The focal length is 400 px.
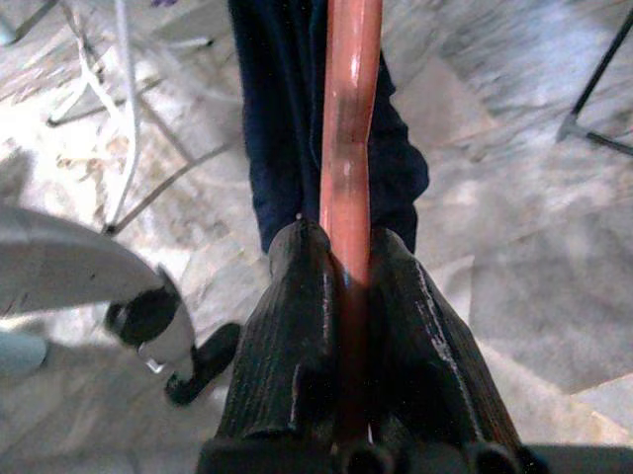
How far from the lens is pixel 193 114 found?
3.880 ft

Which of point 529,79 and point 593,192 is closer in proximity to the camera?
point 593,192

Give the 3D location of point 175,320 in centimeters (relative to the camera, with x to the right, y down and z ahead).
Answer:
(-18.6, 11.4, 52.9)

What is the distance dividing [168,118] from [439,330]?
1.269m

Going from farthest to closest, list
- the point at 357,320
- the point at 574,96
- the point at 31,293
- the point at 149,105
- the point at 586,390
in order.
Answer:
the point at 149,105 > the point at 574,96 > the point at 586,390 > the point at 31,293 > the point at 357,320

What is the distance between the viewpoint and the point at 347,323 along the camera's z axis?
0.075 m

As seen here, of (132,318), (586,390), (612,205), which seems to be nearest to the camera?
(132,318)

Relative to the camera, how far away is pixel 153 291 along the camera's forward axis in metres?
0.490

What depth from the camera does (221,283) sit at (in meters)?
0.885

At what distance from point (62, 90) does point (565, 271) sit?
1562 mm

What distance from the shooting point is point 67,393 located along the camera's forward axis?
0.824m

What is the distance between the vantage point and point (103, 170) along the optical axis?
1.122 m

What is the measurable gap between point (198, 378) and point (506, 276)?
2.070ft

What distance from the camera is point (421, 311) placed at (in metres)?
0.065

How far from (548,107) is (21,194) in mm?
1429

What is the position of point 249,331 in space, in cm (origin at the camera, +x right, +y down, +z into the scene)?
(-1.1, 1.6, 6.5)

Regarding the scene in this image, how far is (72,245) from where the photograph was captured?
36.9 centimetres

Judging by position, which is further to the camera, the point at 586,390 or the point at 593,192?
the point at 593,192

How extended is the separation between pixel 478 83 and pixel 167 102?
90.4cm

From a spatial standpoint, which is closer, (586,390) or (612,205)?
(586,390)

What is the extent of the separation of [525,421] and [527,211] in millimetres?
424

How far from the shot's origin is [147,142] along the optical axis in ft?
3.769

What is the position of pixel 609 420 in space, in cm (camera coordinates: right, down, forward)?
(48.1, 30.5, 66.1)
